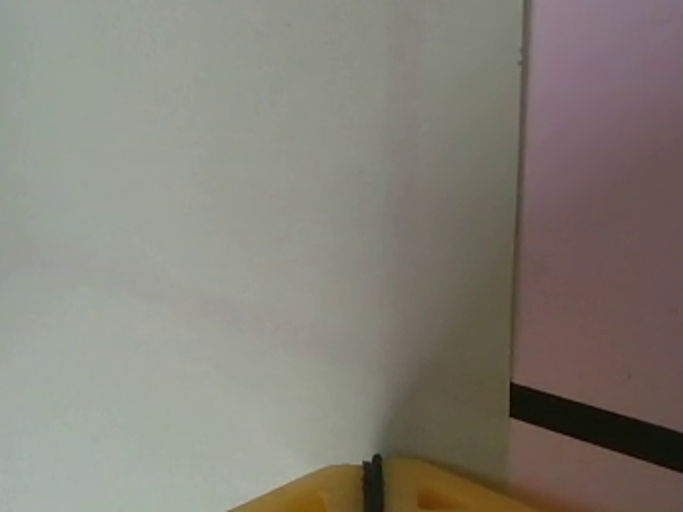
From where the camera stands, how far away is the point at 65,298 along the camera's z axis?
0.456 feet

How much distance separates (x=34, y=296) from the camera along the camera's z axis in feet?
0.481

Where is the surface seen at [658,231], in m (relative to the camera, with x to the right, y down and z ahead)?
(0.028, -0.002, 0.067)

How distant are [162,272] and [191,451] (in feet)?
0.096

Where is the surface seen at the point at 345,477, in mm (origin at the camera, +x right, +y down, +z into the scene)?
(0, 24, 86)

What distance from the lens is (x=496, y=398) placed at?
8.3 centimetres

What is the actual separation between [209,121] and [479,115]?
0.041 meters

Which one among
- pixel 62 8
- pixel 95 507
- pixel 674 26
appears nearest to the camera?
pixel 674 26

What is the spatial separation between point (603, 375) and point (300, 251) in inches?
1.57

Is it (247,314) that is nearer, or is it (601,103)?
(601,103)

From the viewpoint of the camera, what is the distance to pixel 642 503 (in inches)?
2.95

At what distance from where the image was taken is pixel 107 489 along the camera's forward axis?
14.6cm

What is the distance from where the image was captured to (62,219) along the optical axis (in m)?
0.133

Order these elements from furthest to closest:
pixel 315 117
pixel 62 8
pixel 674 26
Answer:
pixel 62 8 > pixel 315 117 > pixel 674 26

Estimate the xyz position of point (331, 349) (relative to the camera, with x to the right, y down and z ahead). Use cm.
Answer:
(-0.1, 1.2, 9.8)

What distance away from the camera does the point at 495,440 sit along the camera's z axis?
0.085 m

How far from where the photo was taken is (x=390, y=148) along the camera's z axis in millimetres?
84

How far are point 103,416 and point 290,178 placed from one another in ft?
0.227

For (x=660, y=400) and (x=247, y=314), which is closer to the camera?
(x=660, y=400)

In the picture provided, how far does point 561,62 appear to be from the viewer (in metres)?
0.069

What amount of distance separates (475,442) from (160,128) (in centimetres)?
6.0
